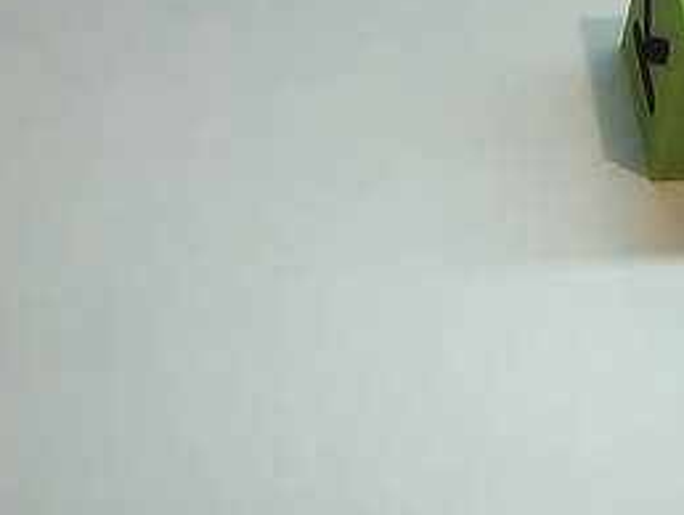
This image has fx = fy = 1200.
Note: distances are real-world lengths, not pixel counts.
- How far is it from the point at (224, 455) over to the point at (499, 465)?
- 6.0 cm
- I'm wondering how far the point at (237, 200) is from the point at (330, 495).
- 8.4 cm
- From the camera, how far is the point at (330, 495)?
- 26.0 cm
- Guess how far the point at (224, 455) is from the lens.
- 26.7 cm
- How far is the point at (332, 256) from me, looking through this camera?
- 29.7 cm
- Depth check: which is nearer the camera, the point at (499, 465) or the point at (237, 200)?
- The point at (499, 465)
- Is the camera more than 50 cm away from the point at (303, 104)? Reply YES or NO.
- NO
